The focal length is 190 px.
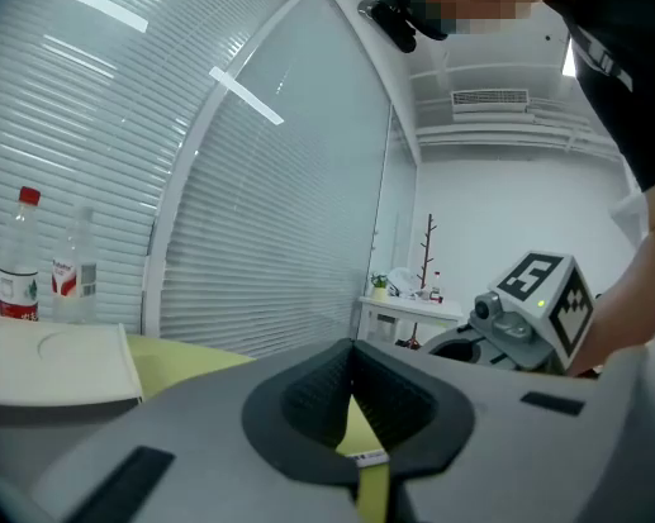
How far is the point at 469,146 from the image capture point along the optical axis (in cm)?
181.9

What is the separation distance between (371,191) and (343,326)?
0.876m

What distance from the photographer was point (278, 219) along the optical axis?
2.129 feet

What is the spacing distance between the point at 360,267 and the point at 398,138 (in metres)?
1.269

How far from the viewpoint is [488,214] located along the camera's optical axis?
1.698 m

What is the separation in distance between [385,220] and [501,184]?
1.679m

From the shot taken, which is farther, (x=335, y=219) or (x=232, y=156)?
(x=335, y=219)

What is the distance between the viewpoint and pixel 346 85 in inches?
30.69

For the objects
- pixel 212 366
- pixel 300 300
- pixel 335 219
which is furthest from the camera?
pixel 335 219

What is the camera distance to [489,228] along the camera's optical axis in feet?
5.538

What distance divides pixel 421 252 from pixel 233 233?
2.133 meters

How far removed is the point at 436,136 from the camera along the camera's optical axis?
1805mm

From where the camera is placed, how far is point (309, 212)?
76.6 cm

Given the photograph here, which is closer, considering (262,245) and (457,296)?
(262,245)

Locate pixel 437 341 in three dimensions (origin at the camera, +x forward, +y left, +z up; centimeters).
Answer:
(17.3, -11.3, -8.6)

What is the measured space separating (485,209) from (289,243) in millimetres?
2269

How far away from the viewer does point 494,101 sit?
1.204m

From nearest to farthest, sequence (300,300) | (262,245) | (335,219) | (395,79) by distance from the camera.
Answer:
(262,245)
(300,300)
(335,219)
(395,79)

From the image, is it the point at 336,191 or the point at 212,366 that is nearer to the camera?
the point at 212,366

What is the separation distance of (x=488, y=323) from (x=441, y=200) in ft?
7.907

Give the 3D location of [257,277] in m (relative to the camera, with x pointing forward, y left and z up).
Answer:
(0.623, 0.230, -0.055)

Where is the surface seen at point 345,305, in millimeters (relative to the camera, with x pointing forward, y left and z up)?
(1114, -102, -263)

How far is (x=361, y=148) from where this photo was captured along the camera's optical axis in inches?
39.32
